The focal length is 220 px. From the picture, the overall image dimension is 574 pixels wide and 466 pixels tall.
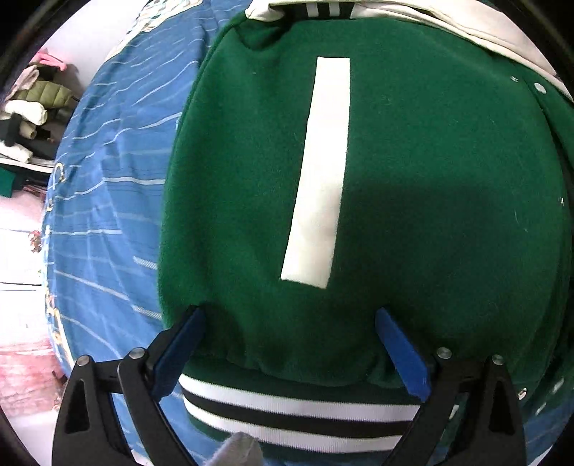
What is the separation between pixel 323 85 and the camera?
10.7 centimetres

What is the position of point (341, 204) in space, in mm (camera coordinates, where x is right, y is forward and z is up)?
(26, 103, 18)

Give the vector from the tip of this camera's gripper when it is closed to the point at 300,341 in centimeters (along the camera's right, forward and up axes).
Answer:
(0.7, -2.7, -1.6)

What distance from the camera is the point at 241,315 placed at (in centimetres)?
10.9

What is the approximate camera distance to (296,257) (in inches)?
4.19

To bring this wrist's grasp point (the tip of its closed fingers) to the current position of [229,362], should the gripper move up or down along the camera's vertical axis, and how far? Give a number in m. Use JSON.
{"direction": "down", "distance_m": 0.034}

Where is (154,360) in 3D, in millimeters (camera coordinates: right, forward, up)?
(-50, 62, -44)

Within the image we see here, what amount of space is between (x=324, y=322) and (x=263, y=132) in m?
0.106

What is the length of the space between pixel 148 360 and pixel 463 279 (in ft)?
0.497

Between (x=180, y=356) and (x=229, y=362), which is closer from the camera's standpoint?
(x=180, y=356)

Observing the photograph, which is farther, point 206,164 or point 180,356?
point 206,164

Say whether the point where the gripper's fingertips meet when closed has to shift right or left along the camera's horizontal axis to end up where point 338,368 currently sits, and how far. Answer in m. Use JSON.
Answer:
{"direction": "right", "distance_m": 0.027}

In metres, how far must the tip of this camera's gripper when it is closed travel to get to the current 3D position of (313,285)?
0.032

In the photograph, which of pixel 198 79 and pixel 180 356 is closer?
pixel 180 356

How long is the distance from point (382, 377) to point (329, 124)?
140 millimetres

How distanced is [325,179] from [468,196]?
0.083 m

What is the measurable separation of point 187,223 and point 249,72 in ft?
0.342

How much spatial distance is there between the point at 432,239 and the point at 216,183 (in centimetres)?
11.8

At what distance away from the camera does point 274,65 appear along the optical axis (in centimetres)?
11.1

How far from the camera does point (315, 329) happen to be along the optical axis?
4.07 inches

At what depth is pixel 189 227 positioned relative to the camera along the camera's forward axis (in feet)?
0.365

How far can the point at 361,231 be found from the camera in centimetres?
10.1

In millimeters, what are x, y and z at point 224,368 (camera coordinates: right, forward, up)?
(-36, 107, -73)

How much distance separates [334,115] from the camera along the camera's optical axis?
105mm

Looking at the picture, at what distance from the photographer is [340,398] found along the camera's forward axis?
3.73 inches
